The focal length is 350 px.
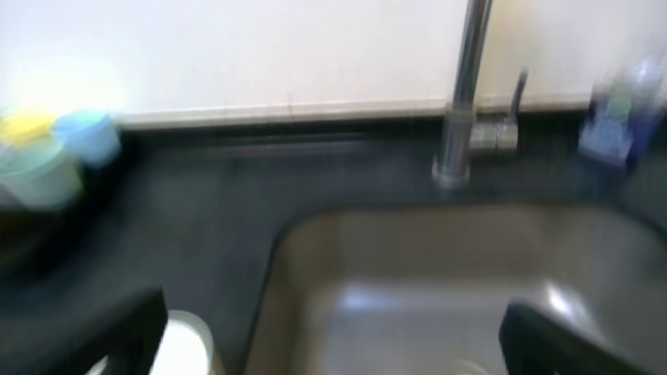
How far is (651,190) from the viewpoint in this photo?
34.9 centimetres

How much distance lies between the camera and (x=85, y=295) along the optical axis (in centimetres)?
32.5

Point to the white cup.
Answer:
(186, 344)

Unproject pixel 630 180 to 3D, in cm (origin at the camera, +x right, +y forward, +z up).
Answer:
(31.6, 36.3, 0.7)

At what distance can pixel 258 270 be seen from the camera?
12.70 inches

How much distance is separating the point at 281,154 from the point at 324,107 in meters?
0.11

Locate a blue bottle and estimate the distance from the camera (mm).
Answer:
(623,111), 352 mm

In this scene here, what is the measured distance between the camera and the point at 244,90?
1.721ft

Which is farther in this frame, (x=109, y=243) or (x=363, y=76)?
(x=363, y=76)

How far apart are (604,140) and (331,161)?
31.2 cm

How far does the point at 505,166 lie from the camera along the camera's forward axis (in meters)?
0.40

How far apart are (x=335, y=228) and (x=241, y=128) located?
0.26 m

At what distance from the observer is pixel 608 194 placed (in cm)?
35.1

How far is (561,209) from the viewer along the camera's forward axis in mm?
309

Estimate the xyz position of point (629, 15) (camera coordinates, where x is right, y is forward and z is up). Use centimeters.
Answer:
(37.7, 43.9, 21.9)

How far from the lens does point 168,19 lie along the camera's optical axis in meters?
0.47

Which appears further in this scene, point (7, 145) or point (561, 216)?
point (7, 145)

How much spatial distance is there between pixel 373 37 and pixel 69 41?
0.44 metres
